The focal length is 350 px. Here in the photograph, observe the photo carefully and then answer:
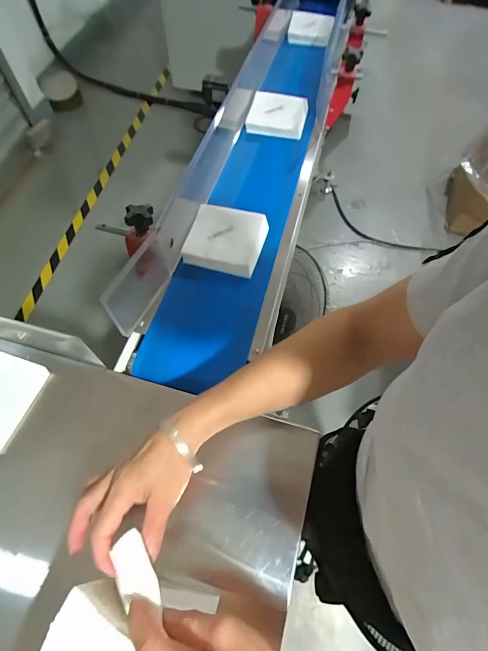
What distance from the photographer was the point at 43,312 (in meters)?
1.49

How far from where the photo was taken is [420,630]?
19.9 centimetres

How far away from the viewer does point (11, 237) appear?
1.82 metres

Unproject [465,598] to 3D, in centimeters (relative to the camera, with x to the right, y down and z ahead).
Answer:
(11.5, 14.2, 18.2)

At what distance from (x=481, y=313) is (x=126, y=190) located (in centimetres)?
185.0

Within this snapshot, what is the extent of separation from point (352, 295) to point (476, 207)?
0.67 meters

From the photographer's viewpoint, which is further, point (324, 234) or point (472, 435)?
point (324, 234)

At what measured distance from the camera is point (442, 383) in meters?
0.23

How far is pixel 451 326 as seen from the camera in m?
0.23

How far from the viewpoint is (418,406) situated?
0.771 feet

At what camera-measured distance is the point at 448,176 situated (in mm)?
1899

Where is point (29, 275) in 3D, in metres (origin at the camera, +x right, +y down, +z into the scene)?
(-1.186, -0.275, 1.927)

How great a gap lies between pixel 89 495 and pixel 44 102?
2.38 meters

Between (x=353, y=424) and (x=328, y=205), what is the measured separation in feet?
4.90

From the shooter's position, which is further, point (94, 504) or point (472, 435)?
point (94, 504)

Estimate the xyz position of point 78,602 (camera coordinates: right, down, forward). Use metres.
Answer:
(-0.131, 0.218, 0.276)

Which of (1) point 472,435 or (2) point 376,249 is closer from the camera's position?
(1) point 472,435

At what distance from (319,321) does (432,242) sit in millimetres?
1573

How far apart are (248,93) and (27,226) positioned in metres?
1.60

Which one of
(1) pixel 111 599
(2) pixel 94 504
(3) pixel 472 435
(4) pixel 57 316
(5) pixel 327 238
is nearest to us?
(3) pixel 472 435

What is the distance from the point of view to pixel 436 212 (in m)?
1.84

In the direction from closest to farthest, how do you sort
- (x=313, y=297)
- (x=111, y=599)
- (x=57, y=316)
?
(x=111, y=599) → (x=313, y=297) → (x=57, y=316)

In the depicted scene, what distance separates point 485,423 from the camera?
19.2 cm
